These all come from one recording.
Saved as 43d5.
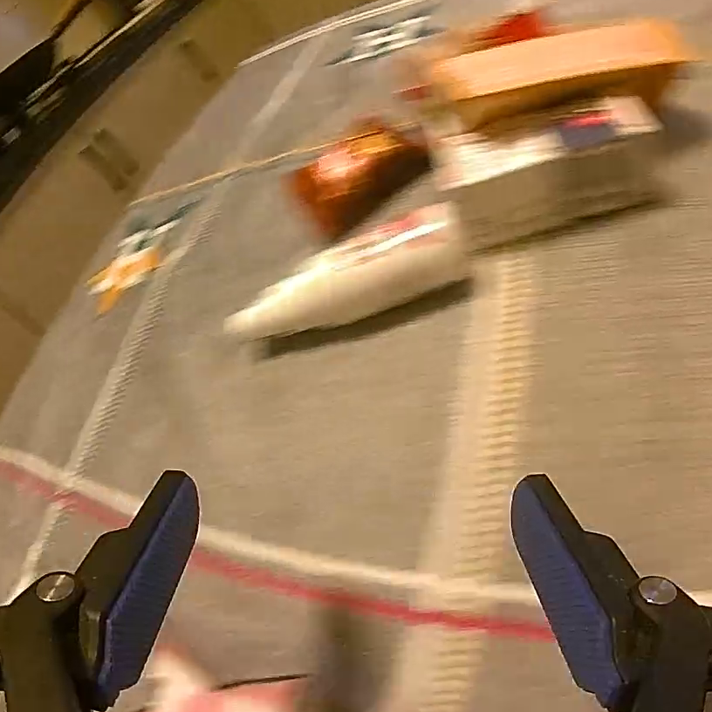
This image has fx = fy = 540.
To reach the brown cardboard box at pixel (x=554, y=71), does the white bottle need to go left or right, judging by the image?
right
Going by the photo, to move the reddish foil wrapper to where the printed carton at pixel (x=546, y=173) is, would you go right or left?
right
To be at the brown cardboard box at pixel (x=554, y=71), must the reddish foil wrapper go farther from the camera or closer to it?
closer
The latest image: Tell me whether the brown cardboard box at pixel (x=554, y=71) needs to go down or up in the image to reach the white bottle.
down
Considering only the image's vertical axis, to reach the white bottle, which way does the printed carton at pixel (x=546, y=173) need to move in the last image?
down
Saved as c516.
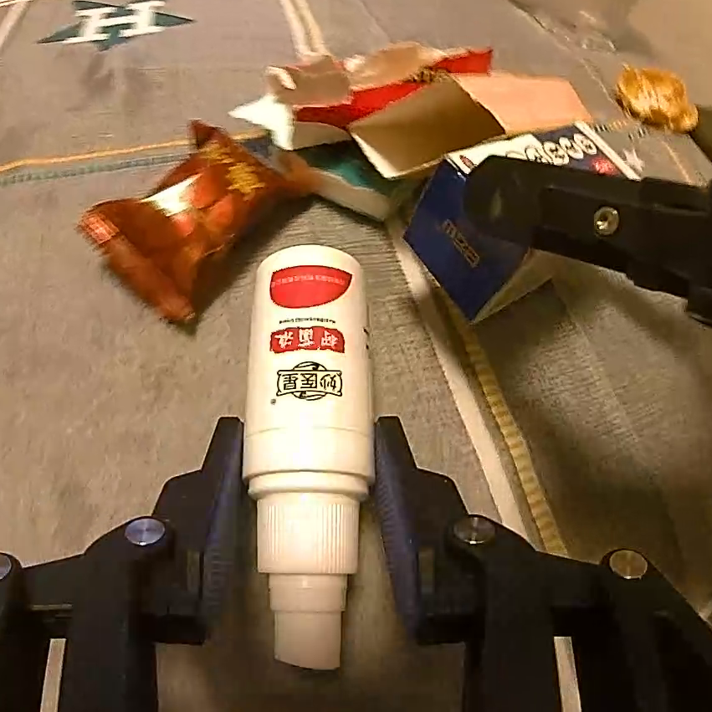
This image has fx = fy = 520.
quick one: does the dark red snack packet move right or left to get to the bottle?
right
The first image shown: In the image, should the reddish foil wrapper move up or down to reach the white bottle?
down
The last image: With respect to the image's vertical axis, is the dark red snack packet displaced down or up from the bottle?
up
